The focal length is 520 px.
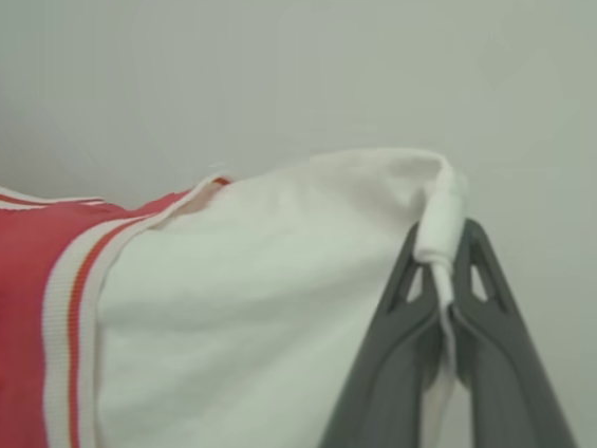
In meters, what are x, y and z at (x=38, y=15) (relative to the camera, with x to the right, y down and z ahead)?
(-0.150, -0.124, 0.345)

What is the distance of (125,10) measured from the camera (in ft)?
1.080

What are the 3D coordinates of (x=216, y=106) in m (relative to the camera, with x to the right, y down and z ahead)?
(-0.047, -0.071, 0.326)

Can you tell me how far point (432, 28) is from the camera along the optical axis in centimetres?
27.4

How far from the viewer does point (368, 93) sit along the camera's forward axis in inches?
11.61

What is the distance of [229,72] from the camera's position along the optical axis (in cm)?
31.9

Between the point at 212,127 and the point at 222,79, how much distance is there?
0.029 m

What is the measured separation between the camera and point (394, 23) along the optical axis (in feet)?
0.923

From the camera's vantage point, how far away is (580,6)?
0.242 m

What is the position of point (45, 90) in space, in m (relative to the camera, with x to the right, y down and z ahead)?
(-0.148, -0.082, 0.355)

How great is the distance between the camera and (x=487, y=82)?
10.62 inches

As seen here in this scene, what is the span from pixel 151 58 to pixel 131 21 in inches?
0.93

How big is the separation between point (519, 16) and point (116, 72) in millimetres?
238

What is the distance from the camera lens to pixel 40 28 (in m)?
0.346

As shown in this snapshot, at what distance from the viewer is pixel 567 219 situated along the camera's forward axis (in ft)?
0.879

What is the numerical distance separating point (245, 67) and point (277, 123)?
0.120ft
